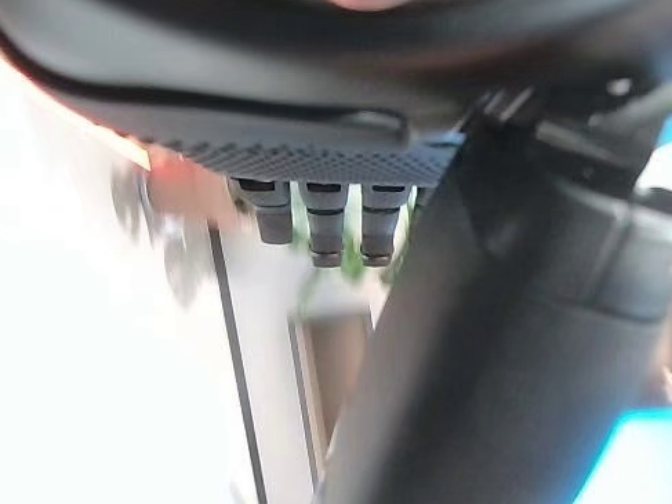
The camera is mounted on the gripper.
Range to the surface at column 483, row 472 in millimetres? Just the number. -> 62
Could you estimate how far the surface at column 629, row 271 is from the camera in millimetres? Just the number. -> 52
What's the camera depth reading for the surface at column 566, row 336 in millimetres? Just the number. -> 55
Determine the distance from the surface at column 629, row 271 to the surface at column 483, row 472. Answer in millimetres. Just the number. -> 36
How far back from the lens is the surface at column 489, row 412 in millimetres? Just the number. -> 60
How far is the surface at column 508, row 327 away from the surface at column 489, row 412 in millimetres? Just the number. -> 13
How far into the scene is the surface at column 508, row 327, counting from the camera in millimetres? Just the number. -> 57
